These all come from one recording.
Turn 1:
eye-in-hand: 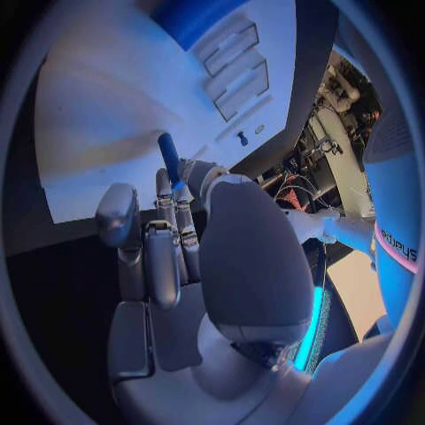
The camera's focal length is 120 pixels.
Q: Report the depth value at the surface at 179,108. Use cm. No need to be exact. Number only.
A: 11
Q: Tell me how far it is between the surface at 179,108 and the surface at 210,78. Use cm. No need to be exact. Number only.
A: 4
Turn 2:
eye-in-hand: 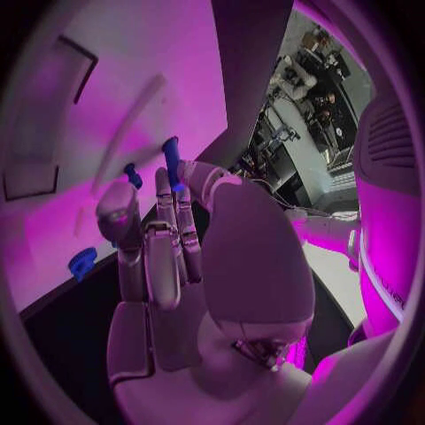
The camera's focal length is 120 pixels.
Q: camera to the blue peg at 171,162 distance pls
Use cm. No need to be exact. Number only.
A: 12
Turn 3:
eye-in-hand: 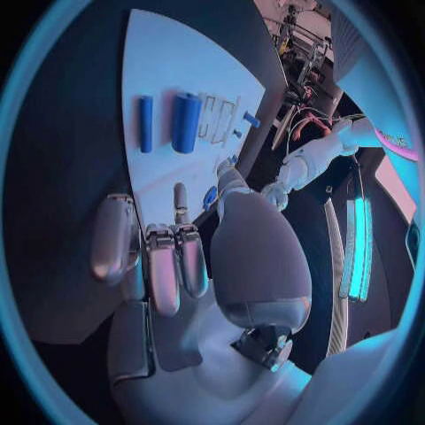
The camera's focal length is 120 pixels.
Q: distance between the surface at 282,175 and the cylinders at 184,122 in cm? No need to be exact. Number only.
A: 38
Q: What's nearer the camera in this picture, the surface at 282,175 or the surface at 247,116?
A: surface at 247,116
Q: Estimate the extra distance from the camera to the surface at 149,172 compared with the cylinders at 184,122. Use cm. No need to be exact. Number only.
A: 3
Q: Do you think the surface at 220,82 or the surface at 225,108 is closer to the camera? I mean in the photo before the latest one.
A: surface at 220,82
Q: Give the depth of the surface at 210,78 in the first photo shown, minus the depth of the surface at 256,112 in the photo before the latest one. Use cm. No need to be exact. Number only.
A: -14
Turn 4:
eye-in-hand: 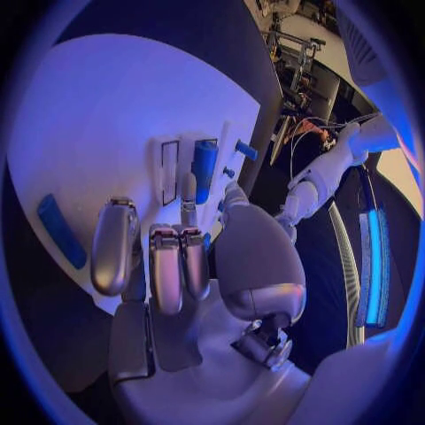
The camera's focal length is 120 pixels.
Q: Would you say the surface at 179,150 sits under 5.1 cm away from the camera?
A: Nope
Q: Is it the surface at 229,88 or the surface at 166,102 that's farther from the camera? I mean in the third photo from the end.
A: surface at 229,88
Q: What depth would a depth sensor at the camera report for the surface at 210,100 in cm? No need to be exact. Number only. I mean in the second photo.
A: 11
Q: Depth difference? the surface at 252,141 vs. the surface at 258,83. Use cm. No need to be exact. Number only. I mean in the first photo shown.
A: 15
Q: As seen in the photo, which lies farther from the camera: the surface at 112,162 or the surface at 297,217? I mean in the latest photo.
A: surface at 297,217
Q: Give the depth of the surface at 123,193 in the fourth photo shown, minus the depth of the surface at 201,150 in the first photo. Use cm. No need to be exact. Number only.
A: -11
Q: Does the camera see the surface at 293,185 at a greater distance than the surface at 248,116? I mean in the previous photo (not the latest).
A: Yep
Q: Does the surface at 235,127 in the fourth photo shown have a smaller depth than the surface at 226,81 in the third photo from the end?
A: Nope
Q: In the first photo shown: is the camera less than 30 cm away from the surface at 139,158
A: Yep
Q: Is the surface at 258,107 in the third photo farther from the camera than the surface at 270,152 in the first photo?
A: Nope
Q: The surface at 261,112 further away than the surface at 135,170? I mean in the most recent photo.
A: Yep
